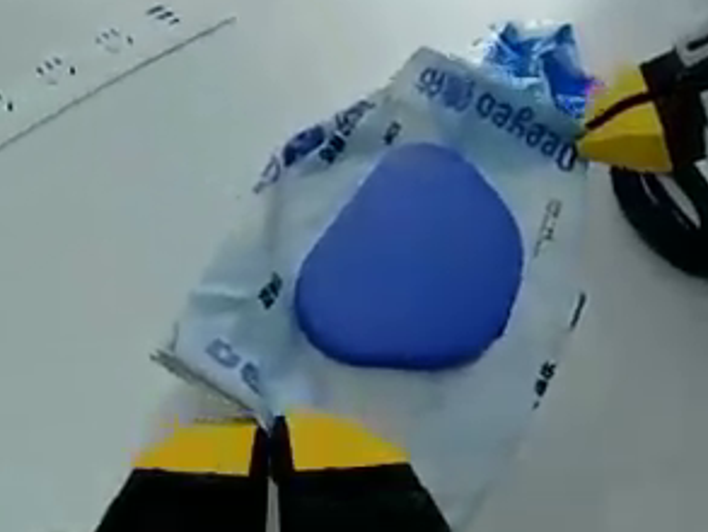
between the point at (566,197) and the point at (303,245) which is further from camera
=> The point at (566,197)
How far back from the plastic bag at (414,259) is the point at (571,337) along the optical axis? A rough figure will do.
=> 4 cm
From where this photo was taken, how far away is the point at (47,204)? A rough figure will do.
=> 19 cm
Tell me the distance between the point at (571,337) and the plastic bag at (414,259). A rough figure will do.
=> 9 cm
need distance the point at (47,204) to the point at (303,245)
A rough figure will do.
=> 12 cm
